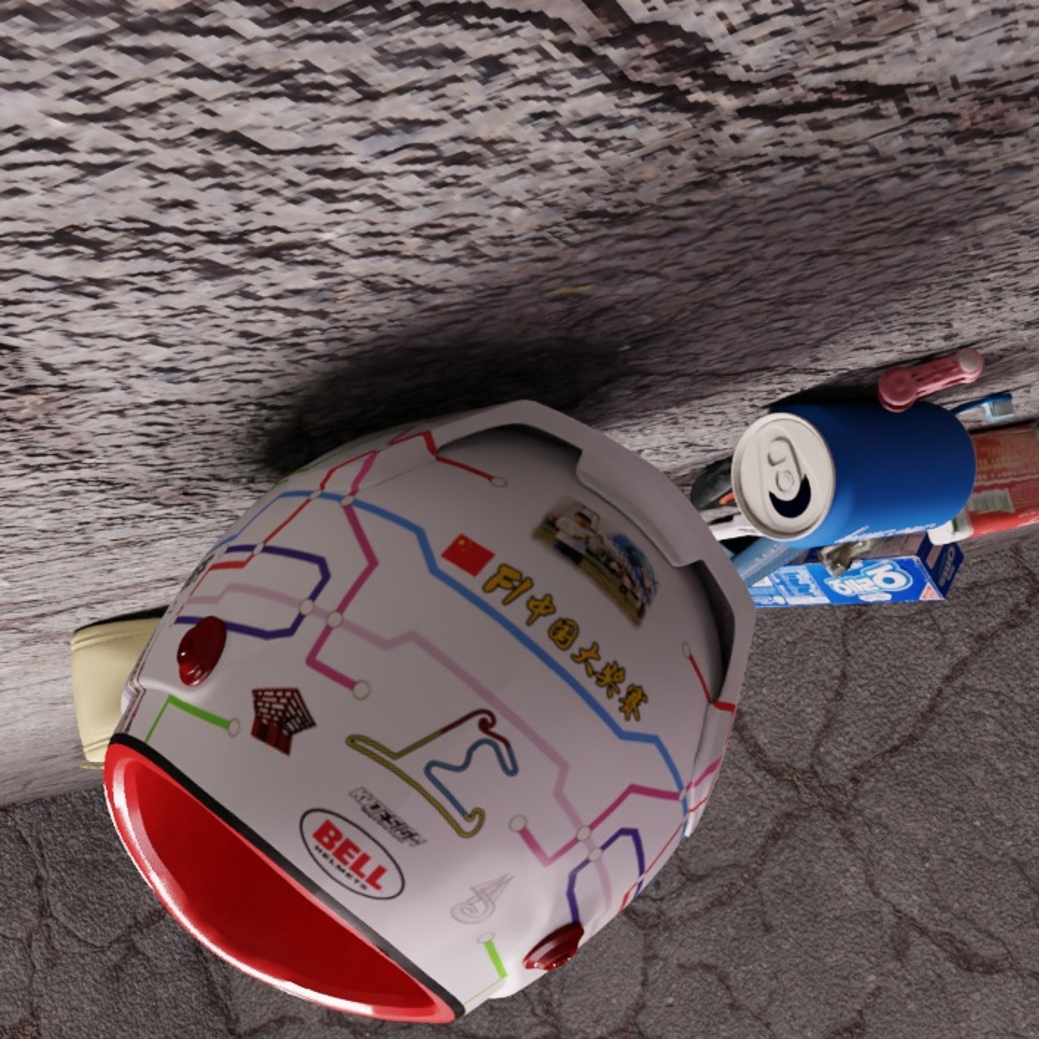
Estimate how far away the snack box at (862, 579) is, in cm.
123.0
